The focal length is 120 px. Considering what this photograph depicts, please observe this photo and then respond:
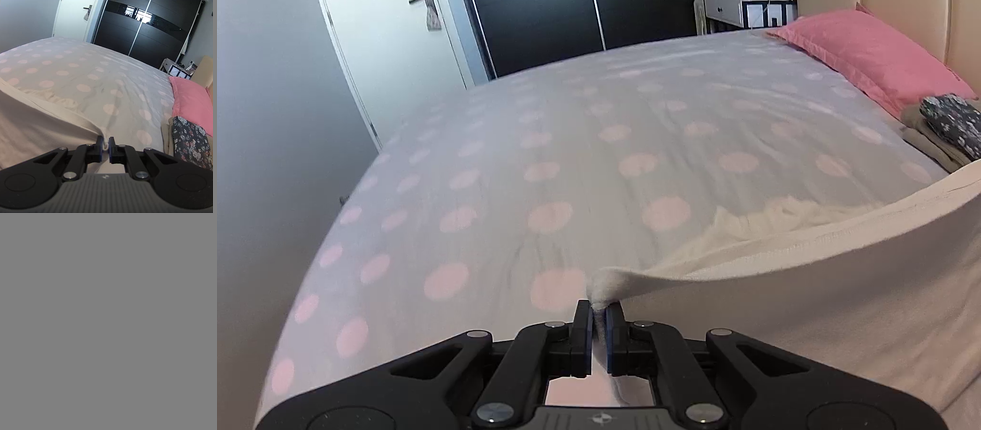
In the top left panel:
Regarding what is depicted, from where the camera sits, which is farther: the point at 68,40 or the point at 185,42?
the point at 185,42

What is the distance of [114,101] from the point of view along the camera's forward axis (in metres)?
0.607

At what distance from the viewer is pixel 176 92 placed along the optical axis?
0.926 m

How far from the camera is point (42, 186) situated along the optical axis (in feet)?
0.140

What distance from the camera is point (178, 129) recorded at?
42.8cm

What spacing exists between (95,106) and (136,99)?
27.4 cm

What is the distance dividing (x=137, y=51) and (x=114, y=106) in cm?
207.4

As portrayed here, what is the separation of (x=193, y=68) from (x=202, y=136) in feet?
4.980

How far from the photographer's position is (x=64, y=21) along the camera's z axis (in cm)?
214.8

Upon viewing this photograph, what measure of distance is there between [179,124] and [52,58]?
0.905 metres

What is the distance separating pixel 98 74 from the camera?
790 mm

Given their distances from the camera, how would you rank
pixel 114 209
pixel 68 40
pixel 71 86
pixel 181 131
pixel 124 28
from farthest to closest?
pixel 124 28 > pixel 68 40 > pixel 71 86 > pixel 181 131 > pixel 114 209

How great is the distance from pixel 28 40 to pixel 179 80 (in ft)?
8.361

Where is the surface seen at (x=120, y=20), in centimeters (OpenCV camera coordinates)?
(26.8, -168.0, 197.0)

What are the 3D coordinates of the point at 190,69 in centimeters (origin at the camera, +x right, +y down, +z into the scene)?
(129.7, -59.2, 151.9)

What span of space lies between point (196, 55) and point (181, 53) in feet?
1.635

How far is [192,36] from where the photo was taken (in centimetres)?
171.1

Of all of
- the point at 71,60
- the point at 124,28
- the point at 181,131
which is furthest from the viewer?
the point at 124,28

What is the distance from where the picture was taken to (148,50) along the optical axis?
2158 millimetres

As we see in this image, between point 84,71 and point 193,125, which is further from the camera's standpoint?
point 84,71

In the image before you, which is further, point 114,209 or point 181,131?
point 181,131

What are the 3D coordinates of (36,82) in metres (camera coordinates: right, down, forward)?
(-0.351, -0.122, 0.535)

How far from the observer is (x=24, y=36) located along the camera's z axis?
162.4 cm
